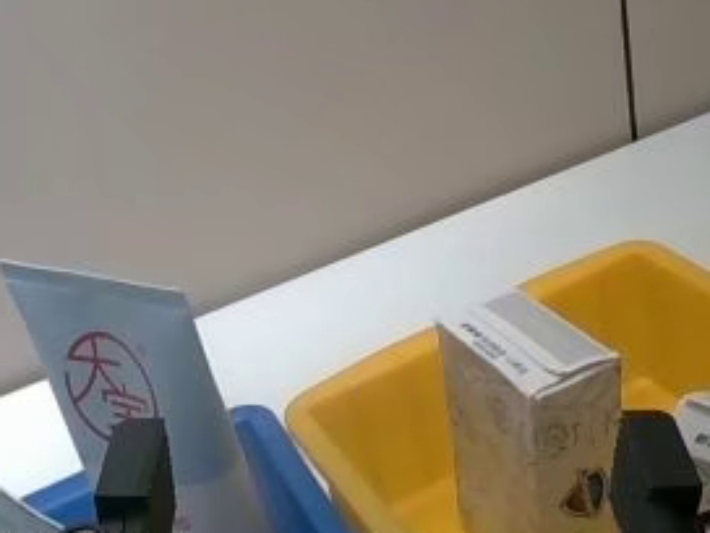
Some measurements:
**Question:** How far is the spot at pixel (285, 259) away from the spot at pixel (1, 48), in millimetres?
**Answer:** approx. 204 mm

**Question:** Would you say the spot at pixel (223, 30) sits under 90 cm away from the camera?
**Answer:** yes

